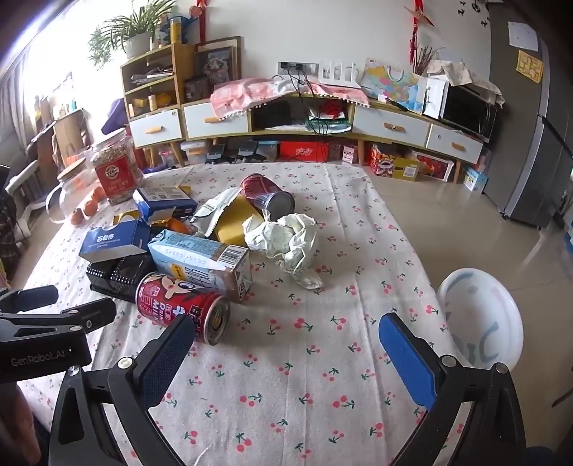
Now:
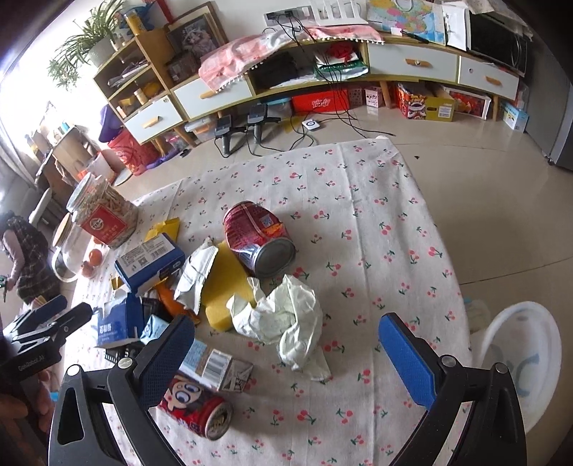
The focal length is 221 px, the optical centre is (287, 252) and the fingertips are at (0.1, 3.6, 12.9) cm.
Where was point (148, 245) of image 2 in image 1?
[167, 190]
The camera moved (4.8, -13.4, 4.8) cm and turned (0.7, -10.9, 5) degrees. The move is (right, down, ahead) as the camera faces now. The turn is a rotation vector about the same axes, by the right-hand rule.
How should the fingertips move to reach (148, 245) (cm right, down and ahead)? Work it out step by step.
In image 1: (167, 190)
Lens distortion: too large to triangulate
Depth by eye ≈ 22.1 cm
Right of the camera ≈ -16.3 cm
Down from the camera ≈ -0.8 cm
From the fingertips = (right, down, depth) - fingertips = (-16.3, -0.8, 22.1) - (0.1, 3.6, 12.9) = (-16.4, -4.4, 9.2) cm
If I closed now, would that point be between the fingertips? no
